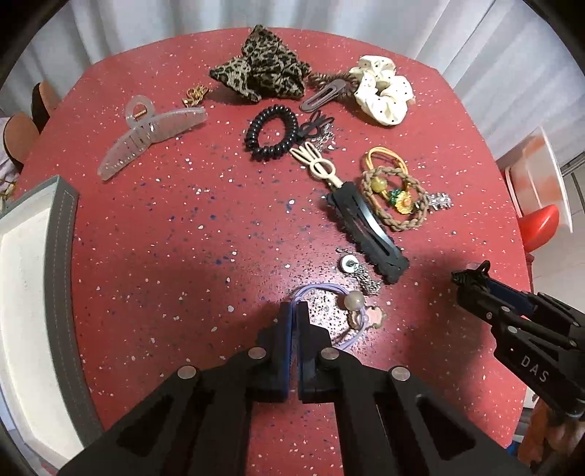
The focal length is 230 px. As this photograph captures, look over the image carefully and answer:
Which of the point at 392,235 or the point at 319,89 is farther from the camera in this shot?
the point at 319,89

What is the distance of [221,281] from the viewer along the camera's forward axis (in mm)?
140

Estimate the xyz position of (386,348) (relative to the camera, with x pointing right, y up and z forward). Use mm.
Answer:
(66, -71, 144)

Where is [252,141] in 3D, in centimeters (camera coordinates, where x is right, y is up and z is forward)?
(-3.3, 8.5, 16.0)

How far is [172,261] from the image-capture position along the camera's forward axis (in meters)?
0.138

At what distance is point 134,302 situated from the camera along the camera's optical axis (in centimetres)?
12.6

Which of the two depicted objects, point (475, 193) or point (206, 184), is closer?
point (206, 184)

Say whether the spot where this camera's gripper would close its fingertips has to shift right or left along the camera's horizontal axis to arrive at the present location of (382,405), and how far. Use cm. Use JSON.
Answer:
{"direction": "right", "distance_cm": 3.0}

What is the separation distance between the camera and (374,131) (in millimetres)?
197

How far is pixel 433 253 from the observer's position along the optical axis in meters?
0.171

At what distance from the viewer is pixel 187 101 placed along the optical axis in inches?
6.86

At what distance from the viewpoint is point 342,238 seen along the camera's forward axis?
0.525ft

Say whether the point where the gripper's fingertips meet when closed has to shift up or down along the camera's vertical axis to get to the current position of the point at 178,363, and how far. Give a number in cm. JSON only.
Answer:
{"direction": "down", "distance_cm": 3.9}

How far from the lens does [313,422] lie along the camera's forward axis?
12.3 cm

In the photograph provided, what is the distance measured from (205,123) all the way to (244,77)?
0.191 ft

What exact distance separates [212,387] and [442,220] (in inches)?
8.67

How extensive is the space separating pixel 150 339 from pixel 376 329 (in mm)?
157

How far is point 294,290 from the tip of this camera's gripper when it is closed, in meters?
0.018

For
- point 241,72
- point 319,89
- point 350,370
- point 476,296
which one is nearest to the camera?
point 350,370

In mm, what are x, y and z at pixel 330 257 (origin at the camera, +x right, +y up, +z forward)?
(25, -5, 155)

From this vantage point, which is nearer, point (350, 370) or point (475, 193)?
point (350, 370)

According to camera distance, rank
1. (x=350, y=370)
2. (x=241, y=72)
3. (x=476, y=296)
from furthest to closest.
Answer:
(x=241, y=72)
(x=476, y=296)
(x=350, y=370)

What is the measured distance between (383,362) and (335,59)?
0.367 meters

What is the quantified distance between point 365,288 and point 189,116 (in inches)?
7.64

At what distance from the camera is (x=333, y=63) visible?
0.230 metres

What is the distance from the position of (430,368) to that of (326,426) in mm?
97

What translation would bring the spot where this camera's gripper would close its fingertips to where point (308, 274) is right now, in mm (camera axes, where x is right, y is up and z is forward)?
(9, 19, 19)
